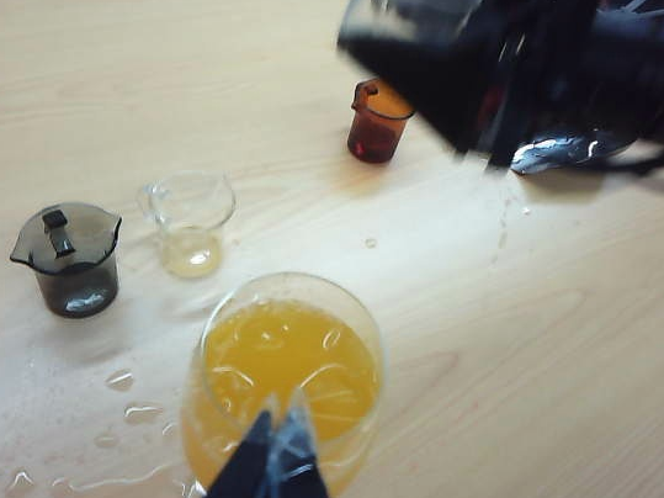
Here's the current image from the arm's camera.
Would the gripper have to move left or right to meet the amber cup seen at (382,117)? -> right
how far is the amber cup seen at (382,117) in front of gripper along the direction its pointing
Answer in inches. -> 16.7 inches
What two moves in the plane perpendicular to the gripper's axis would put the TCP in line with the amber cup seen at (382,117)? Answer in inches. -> 2.1 inches right; 3.7 inches down
